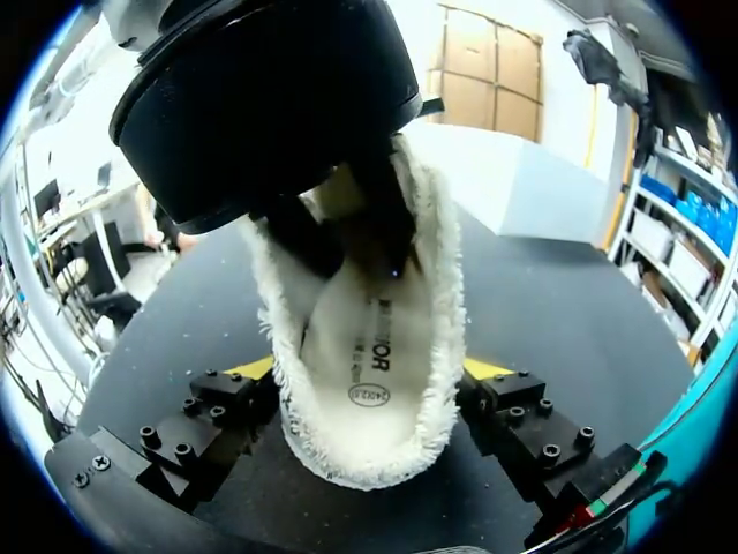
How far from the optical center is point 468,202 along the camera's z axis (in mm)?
384

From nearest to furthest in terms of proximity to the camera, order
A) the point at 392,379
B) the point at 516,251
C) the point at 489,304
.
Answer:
the point at 392,379 < the point at 489,304 < the point at 516,251

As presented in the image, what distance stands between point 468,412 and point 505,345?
3.40 inches

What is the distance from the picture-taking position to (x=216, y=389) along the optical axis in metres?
0.063

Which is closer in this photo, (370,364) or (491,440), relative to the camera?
(491,440)

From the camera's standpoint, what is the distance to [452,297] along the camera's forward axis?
0.088 meters

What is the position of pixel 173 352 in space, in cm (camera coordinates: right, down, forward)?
(-13.0, 5.3, 11.8)

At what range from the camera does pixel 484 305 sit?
182mm

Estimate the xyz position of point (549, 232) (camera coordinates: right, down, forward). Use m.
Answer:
(0.302, -0.067, 0.322)

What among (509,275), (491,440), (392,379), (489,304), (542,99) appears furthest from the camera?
(542,99)

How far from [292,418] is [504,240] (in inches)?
12.62

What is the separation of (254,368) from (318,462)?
46mm

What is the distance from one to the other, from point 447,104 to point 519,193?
116.0 centimetres

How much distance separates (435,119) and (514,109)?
0.553 meters

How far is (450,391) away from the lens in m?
0.075

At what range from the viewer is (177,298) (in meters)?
0.161

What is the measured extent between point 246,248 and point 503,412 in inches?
10.02

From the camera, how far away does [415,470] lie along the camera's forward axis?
0.063 metres

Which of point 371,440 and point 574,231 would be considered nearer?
point 371,440

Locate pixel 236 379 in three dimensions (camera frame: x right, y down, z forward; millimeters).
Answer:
(-48, 39, 74)

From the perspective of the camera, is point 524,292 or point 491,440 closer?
point 491,440

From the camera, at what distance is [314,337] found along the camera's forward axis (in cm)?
11.0

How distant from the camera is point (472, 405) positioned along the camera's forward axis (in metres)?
0.077
